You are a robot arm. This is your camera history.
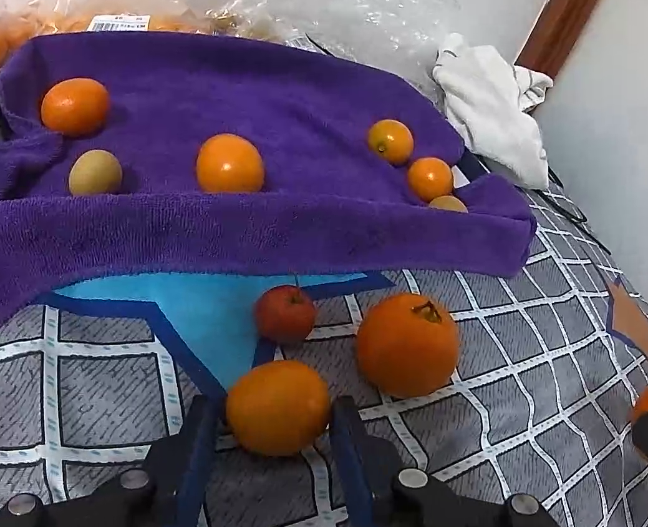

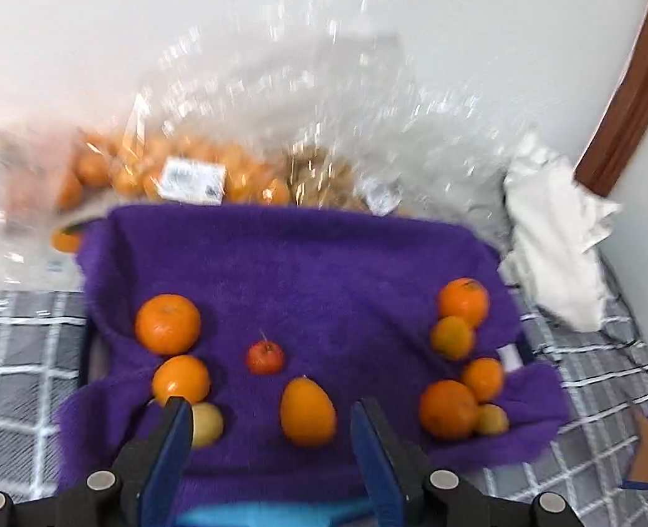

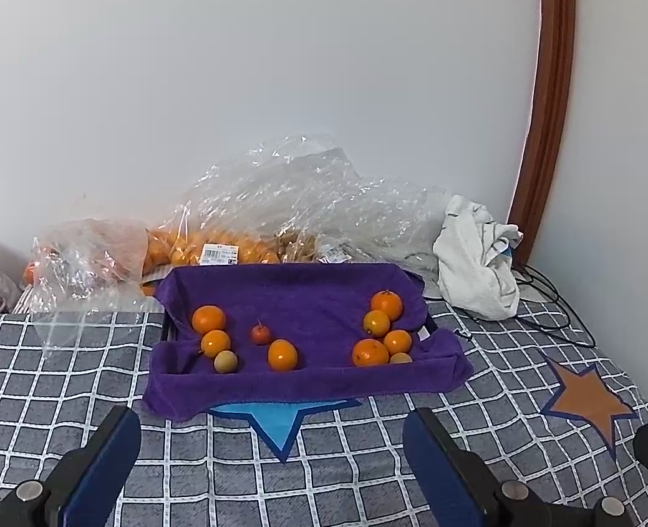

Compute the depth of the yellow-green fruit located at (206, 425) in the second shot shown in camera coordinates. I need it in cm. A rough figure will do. 19 cm
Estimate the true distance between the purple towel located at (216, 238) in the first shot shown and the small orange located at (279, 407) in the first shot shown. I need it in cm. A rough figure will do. 7 cm
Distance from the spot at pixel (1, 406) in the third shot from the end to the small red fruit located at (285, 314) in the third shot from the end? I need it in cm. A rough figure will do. 11 cm
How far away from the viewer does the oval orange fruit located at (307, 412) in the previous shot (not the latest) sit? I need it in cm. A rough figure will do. 20 cm
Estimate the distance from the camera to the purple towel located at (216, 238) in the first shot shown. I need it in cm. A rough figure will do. 14 cm
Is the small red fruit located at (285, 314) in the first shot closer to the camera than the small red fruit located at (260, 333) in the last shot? yes
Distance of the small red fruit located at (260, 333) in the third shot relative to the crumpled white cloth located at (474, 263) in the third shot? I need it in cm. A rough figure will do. 33 cm
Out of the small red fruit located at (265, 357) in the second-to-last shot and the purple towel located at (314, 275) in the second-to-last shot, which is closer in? the small red fruit
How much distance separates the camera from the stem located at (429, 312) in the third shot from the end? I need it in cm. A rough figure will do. 14 cm
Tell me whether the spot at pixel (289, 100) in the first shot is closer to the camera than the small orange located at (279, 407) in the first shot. no
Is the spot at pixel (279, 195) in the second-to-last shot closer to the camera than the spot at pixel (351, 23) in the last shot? yes
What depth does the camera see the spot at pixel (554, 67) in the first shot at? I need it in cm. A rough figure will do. 54 cm
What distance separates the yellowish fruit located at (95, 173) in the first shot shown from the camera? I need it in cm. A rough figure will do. 14 cm
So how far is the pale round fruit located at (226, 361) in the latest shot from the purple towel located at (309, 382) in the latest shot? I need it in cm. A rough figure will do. 9 cm
